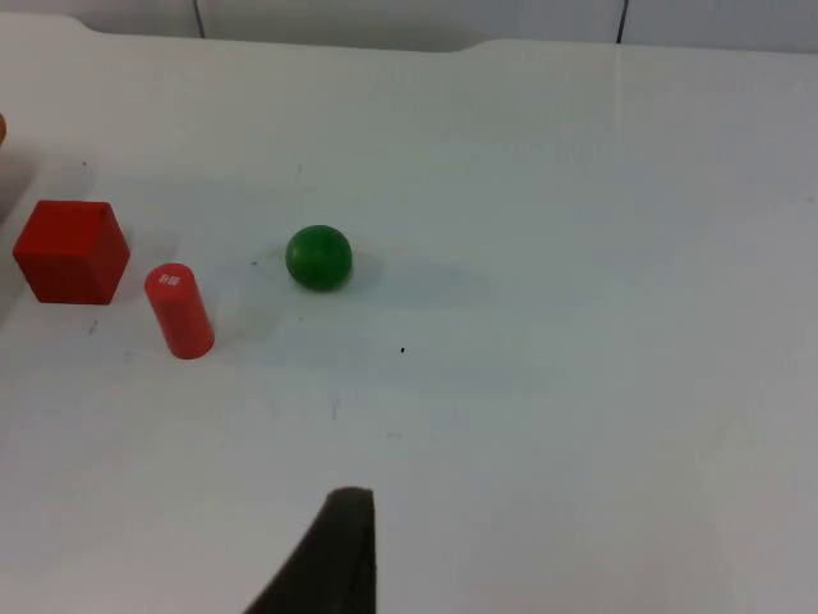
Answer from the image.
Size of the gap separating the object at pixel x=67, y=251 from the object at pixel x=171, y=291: 6 cm
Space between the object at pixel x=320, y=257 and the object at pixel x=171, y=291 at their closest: 6 cm
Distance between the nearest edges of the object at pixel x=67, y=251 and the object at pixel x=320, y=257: 11 cm
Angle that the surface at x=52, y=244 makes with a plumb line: 84°
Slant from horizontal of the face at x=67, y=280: 88°
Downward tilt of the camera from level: 48°
